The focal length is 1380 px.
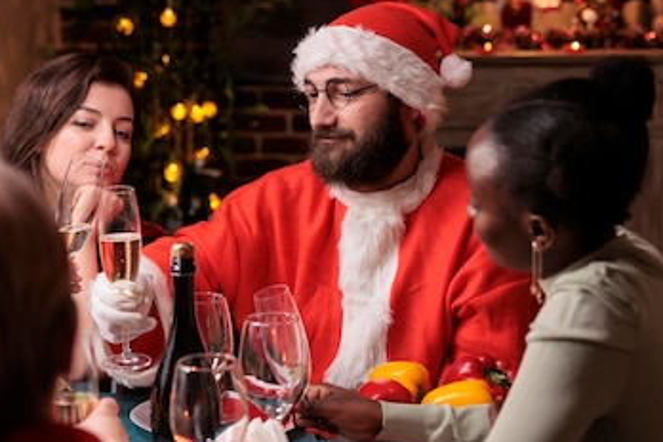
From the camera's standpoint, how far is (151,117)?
4.95m

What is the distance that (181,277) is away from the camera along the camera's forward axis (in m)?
1.77

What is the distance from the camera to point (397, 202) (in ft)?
8.47

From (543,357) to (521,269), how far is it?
16 cm

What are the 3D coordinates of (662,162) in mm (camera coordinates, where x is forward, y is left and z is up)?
(5096, -1193, 209)

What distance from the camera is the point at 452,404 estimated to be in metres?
1.88

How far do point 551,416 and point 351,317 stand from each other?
104cm

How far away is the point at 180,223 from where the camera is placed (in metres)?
4.88

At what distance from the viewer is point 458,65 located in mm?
2696

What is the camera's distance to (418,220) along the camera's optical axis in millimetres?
2563

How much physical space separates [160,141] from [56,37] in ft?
2.51

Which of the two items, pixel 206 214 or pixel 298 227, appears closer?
pixel 298 227

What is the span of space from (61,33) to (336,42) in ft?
9.73

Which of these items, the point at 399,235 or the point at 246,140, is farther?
the point at 246,140

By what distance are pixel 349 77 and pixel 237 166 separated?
2963mm

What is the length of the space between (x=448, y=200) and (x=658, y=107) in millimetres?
2736

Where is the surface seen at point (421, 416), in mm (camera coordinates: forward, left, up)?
(1800, -118, -254)

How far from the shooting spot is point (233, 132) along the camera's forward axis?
529 centimetres

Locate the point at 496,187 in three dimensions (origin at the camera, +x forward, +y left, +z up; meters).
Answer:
(1.58, -0.19, 0.04)

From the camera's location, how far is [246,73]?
215 inches

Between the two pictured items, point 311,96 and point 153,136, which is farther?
point 153,136
